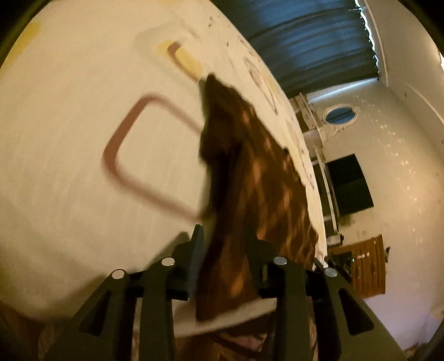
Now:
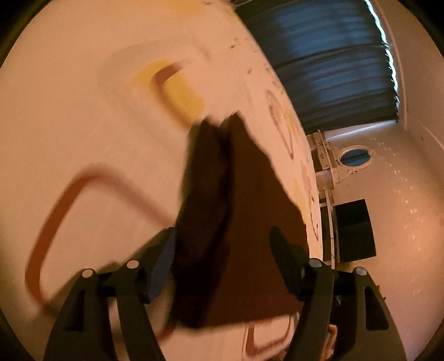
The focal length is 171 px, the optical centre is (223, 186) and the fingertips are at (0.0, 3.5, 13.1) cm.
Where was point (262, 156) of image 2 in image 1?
[251, 109]
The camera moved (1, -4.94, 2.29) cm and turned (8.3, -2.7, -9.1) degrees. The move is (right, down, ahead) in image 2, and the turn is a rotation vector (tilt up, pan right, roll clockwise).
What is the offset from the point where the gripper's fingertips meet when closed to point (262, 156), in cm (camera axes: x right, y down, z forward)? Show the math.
Same point in image 1: (251, 109)
Lens distortion: too large to triangulate
Estimated depth ≈ 28.0 cm
Right of the camera ≈ 6.6 cm
Down from the camera ≈ -5.1 cm
From the fingertips = (right, down, depth) - fingertips = (6.6, -5.1, 28.0) - (0.0, 3.5, 13.1) = (6.6, -8.6, 14.9) cm
Between the fingers? no
